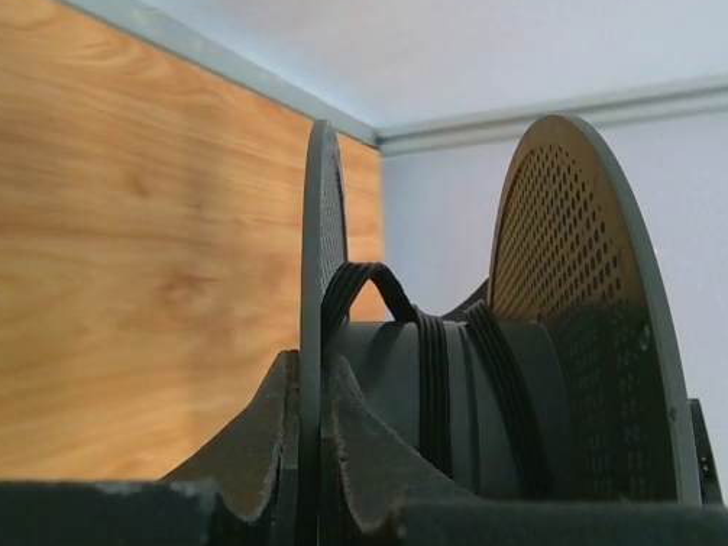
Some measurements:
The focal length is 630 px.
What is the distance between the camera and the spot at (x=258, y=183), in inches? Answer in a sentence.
The z-distance from the camera to the spot at (x=258, y=183) is 19.0 in.
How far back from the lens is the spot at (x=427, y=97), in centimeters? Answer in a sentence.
Looking through the camera, the spot at (x=427, y=97) is about 64.5 cm away.
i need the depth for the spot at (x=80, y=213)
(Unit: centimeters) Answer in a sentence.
Relative to the camera, the spot at (x=80, y=213) sits at a depth of 31.9 cm.
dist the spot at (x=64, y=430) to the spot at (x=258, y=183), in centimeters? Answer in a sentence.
A straight line from the spot at (x=64, y=430) to the spot at (x=258, y=183) would be 24.5 cm long.
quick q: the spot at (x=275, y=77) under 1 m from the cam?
yep
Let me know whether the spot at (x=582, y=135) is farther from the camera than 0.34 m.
nope
